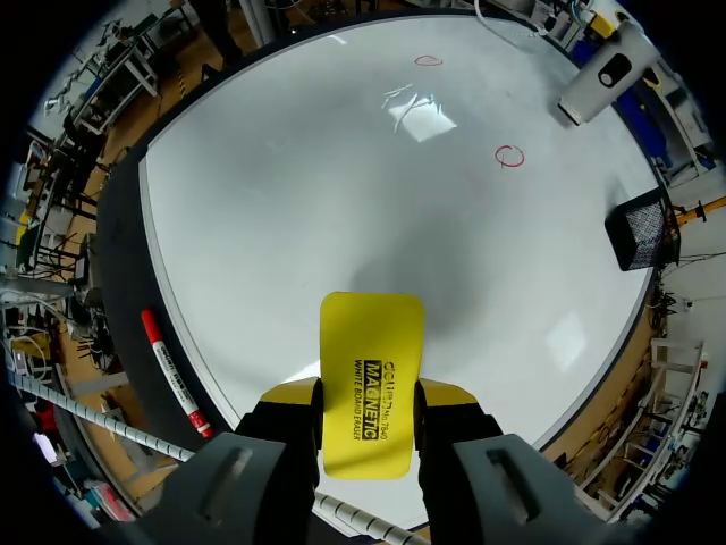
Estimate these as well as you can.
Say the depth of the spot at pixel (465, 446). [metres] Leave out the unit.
0.050

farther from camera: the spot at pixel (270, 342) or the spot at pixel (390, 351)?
spot at pixel (270, 342)

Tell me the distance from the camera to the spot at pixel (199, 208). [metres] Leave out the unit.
0.180

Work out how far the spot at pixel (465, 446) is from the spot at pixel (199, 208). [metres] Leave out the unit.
0.256

